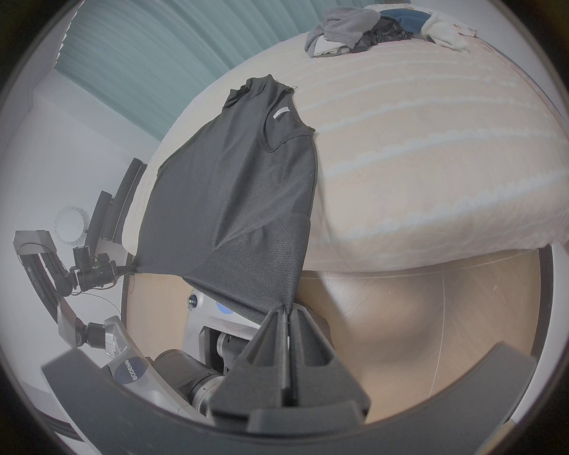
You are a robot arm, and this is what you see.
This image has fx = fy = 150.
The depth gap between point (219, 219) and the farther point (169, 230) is 9.0 cm.
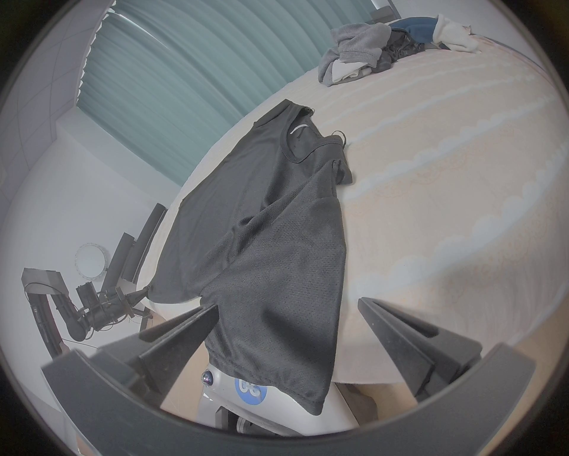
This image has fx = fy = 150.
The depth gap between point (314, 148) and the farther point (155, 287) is 18.4 cm.
